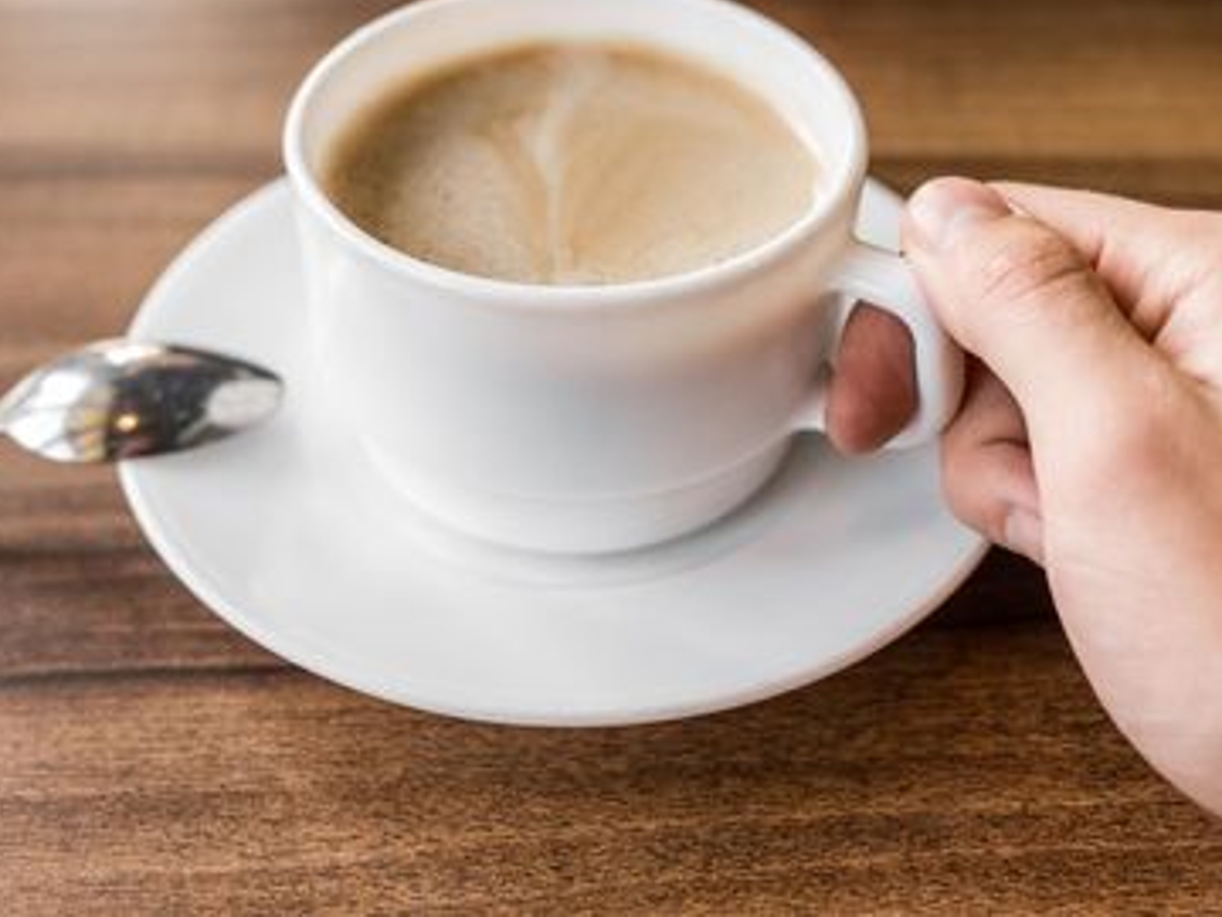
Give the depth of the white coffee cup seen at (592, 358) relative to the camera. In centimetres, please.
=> Around 45.0 centimetres.
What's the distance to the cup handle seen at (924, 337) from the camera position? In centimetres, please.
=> Around 46.4 centimetres.
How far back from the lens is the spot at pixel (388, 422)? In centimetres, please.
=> Around 47.5 centimetres.
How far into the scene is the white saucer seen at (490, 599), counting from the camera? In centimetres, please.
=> Around 46.9 centimetres.
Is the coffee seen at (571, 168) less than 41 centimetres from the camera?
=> No.
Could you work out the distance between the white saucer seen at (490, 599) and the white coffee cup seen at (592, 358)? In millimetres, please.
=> Around 46 millimetres.
